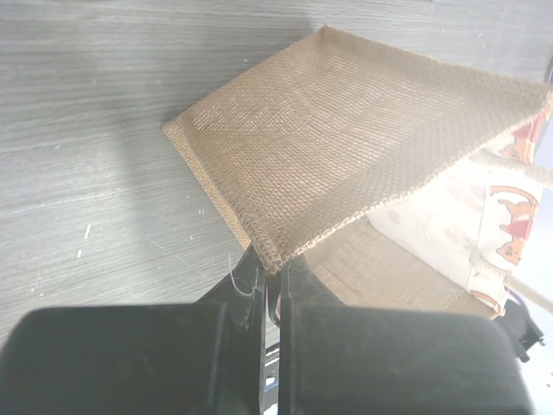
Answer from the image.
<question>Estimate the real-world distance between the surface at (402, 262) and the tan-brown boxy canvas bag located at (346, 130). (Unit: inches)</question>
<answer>Best guess: 6.1 inches.</answer>
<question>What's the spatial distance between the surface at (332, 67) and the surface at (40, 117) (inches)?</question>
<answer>Approximately 6.8 inches.</answer>
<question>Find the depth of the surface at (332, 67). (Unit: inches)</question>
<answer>8.6 inches.</answer>
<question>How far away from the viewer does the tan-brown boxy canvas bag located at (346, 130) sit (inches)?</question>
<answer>That's 6.7 inches.</answer>
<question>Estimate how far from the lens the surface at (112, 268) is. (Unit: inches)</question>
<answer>9.5 inches.</answer>
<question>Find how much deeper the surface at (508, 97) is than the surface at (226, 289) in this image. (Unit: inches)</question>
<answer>About 2.0 inches.</answer>
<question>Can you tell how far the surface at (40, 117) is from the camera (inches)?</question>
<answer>I'd say 7.1 inches.</answer>
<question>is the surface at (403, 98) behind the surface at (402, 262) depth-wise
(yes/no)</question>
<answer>No</answer>
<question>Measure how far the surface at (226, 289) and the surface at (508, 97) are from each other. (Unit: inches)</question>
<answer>About 5.5 inches apart.</answer>
